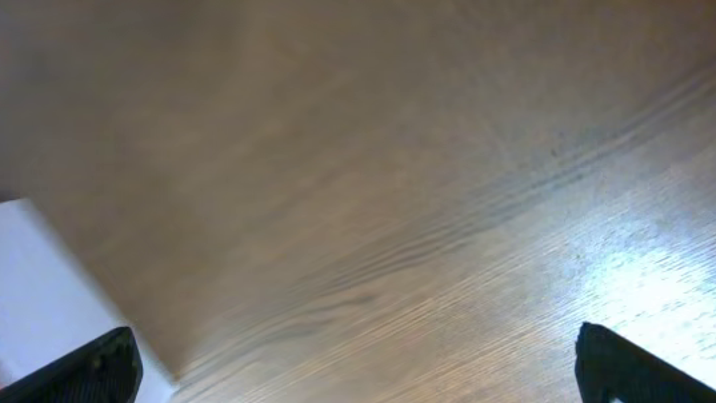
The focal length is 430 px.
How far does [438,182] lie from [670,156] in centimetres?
14.1

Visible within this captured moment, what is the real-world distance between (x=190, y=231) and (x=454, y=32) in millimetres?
225

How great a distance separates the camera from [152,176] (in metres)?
0.30

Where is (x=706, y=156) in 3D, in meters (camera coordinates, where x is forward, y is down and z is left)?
(0.266, -0.027, -0.212)

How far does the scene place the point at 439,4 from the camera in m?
0.26

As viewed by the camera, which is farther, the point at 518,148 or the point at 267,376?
the point at 267,376

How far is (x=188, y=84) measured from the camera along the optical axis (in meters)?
0.29

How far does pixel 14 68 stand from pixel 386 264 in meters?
0.30

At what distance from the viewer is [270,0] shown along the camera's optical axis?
0.27 meters

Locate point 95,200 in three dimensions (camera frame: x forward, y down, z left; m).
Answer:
(0.313, 0.000, 0.194)

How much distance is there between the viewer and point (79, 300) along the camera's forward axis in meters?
0.31

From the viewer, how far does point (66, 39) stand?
289 mm

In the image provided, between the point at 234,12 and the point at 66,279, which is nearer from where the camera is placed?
the point at 234,12

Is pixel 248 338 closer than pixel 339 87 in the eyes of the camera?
No

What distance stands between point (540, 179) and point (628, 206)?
0.06 metres

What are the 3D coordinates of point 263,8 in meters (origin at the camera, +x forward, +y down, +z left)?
(0.272, -0.123, 0.060)

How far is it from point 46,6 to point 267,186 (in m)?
0.20

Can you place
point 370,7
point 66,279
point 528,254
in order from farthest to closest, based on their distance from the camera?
1. point 66,279
2. point 528,254
3. point 370,7

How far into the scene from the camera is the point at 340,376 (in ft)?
1.06

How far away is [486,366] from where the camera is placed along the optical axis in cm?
31.1

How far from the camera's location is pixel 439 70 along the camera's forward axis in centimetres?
27.0

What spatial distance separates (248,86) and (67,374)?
237mm

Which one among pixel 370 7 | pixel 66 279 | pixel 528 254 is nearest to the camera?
pixel 370 7
